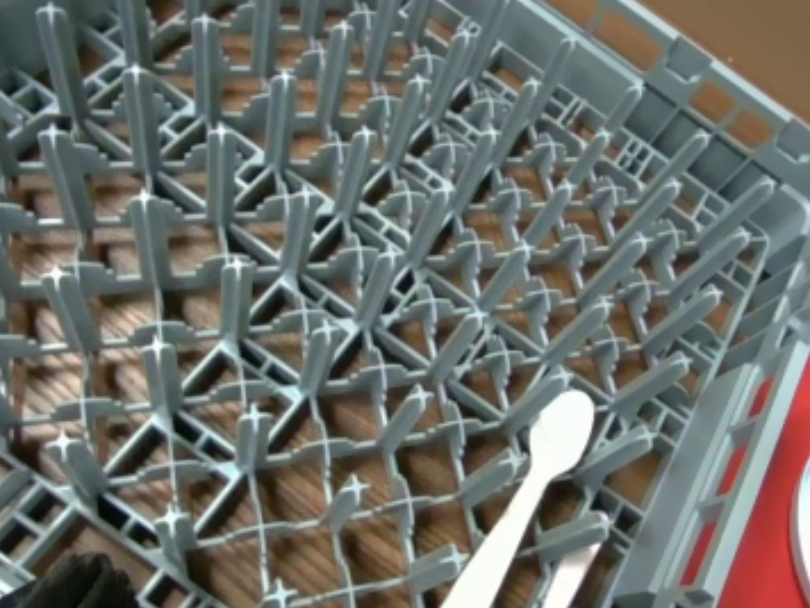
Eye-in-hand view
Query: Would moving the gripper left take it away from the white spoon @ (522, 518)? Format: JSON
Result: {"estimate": true}
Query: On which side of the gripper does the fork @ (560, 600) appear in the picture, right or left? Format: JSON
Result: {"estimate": "right"}
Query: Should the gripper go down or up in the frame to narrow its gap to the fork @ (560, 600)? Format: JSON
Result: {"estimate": "down"}
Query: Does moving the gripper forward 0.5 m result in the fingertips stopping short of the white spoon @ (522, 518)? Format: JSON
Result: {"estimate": false}
